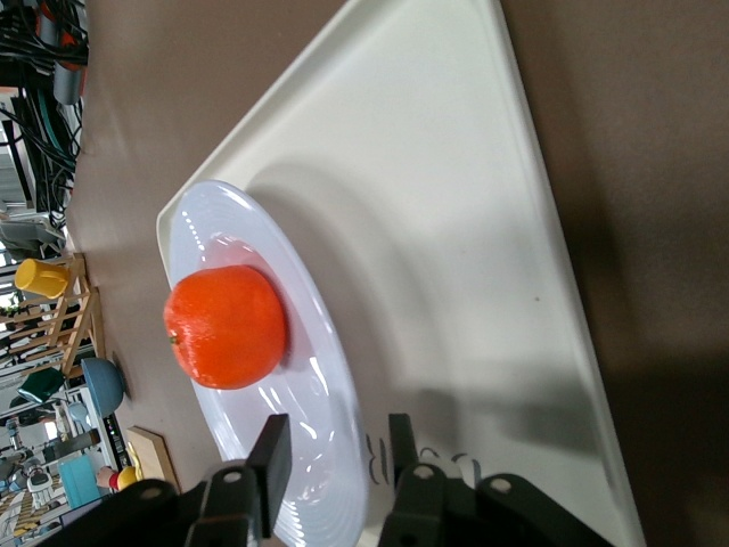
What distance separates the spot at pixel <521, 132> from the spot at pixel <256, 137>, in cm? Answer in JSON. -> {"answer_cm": 16.2}
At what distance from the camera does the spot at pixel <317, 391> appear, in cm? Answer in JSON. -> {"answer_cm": 24.8}
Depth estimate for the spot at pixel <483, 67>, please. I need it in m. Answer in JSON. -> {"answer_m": 0.134}
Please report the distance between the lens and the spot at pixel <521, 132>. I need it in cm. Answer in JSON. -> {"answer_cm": 12.8}
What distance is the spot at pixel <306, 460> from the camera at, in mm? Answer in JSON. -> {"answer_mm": 261}
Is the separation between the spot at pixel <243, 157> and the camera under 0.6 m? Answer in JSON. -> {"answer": true}
